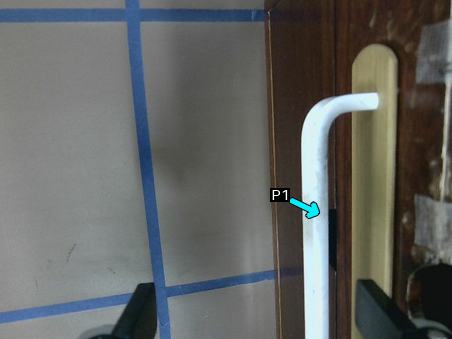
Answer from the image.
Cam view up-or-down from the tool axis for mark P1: up
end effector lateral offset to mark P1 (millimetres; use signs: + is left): -26
